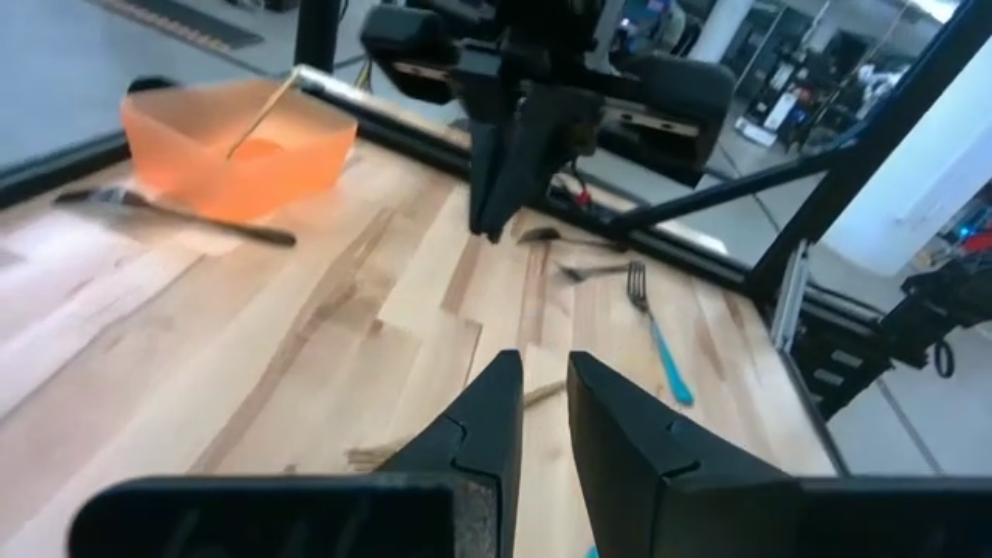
Moving the blue handle @ 679,389 toward the orange bin @ 245,194: is that a move to the left or to the right in this view?
1) left
2) right
Answer:
1
Ignoring left and right, is the blue handle @ 679,389 up or down from the orange bin @ 245,194 in the picture?
1) up
2) down
Answer:
2
